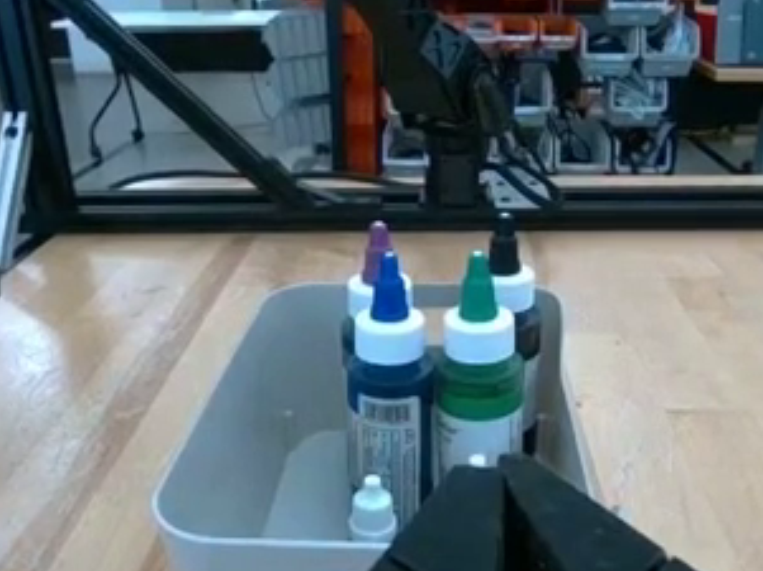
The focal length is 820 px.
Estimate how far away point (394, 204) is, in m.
0.733
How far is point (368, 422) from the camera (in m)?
0.324
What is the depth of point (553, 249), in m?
0.676
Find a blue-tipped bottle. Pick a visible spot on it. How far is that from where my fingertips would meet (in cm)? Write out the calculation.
Where the fingertips would meet: pixel (498, 484), depth: about 10.9 cm
Blue-tipped bottle: pixel (389, 366), depth: about 31.5 cm
Forward = object depth - fingertip depth = 31.5 - 10.9 = 20.6 cm
Right of the fingertips: about -2.2 cm
Down from the fingertips: about -1.0 cm
Total distance = sqrt(forward^2 + right^2 + down^2) = sqrt(20.6^2 + (-2.2)^2 + (-1.0)^2) = 20.7 cm
